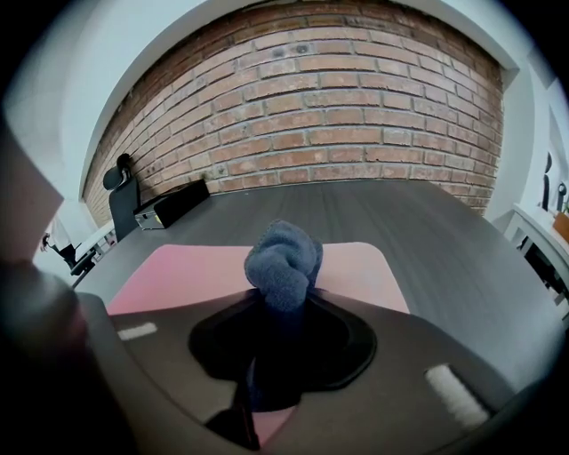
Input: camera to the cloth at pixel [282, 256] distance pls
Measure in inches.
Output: 4.1 in
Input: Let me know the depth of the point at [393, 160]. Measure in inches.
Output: 14.0 in
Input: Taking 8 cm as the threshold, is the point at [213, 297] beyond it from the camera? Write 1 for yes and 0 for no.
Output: 1
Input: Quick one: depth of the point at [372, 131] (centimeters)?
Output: 32.7 cm
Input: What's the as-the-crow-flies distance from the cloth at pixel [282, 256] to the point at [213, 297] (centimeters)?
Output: 11.5 cm
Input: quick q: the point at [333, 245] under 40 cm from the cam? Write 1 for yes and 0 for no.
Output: 1
